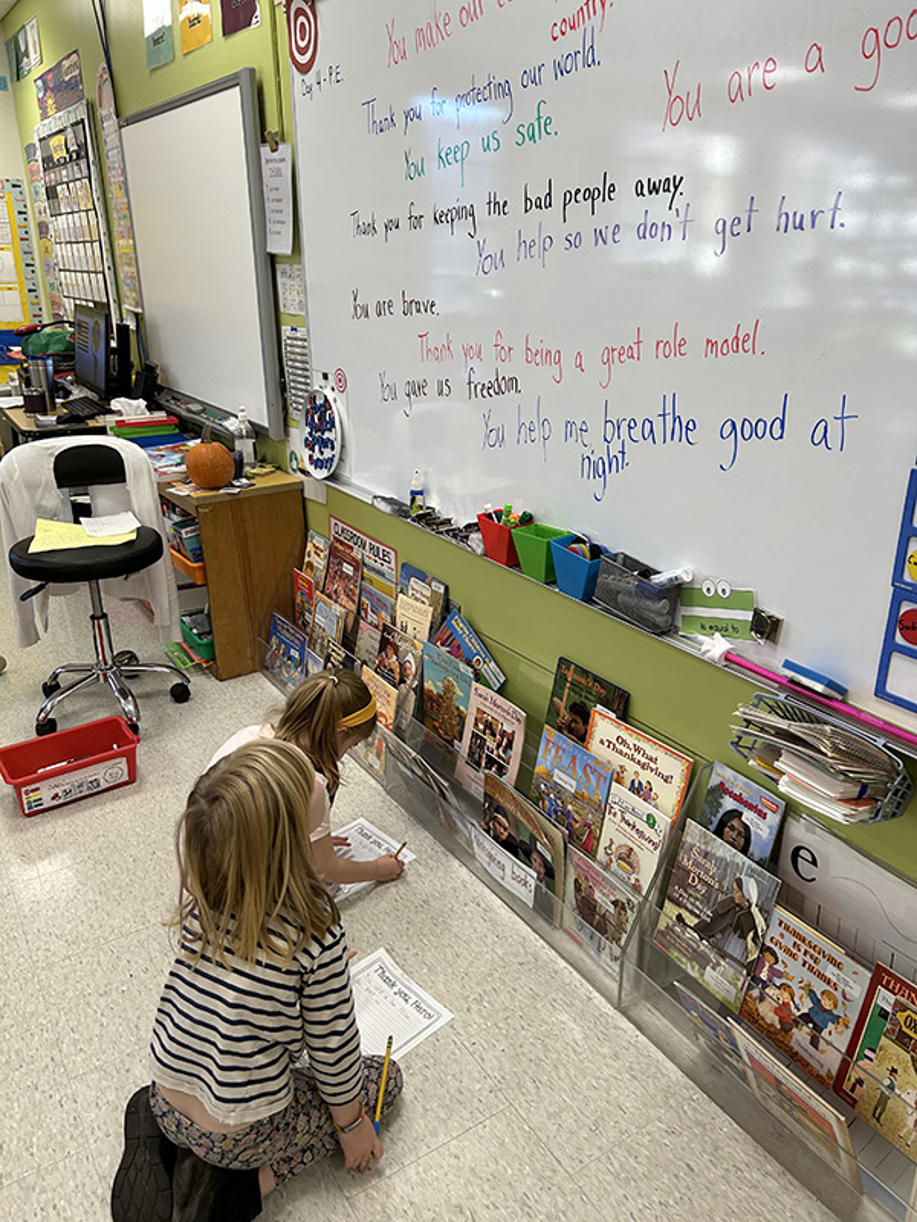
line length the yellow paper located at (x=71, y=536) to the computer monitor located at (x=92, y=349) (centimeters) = 183.0
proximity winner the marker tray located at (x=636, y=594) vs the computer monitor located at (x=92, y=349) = marker tray
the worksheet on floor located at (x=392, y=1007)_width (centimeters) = 17.6
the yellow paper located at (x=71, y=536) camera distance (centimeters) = 282.1
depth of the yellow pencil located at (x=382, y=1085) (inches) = 69.8
